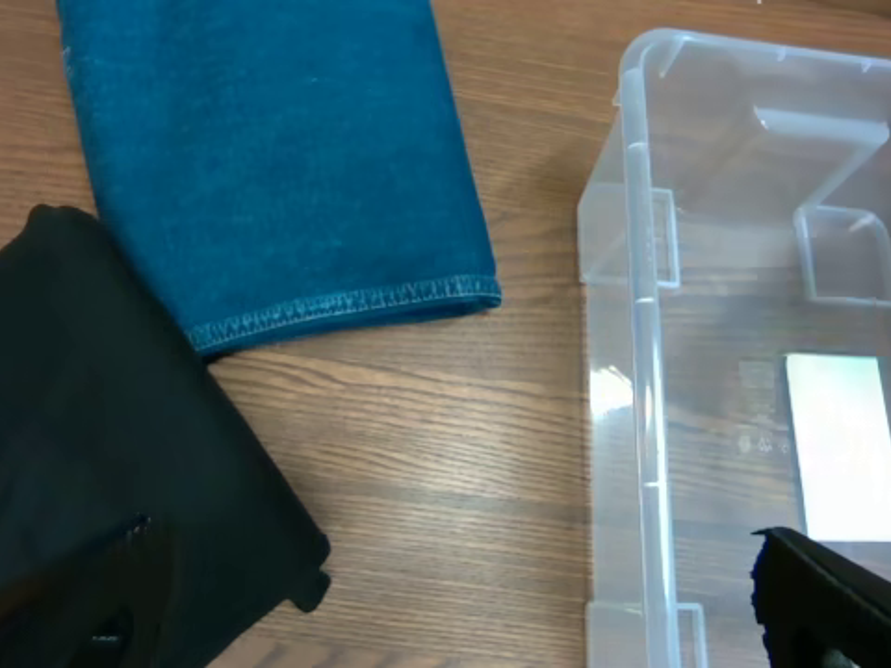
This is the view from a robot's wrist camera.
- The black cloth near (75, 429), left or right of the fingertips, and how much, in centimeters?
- Left 19 centimeters
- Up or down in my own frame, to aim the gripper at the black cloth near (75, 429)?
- Down
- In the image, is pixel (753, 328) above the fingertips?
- Yes
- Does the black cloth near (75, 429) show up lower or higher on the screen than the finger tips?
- Higher
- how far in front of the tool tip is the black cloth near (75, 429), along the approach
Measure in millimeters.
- 175 millimeters
